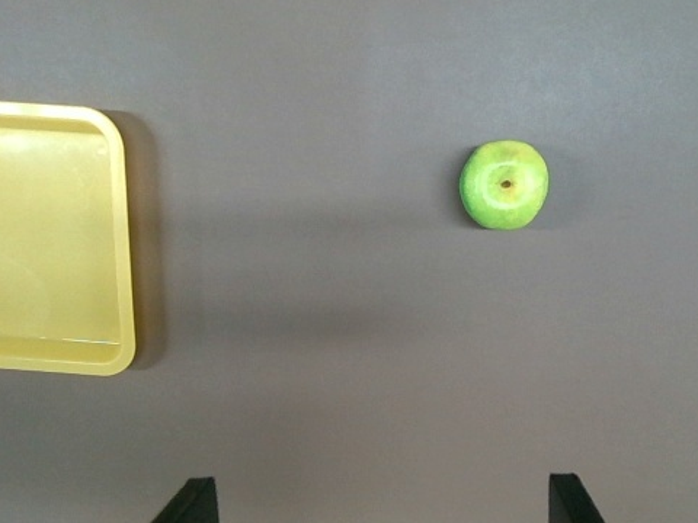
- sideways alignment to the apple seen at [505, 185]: Right: 8.4 centimetres.
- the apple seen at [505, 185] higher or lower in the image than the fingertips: Higher.
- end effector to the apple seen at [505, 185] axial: 32.1 centimetres.
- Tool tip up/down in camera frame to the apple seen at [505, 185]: Up.
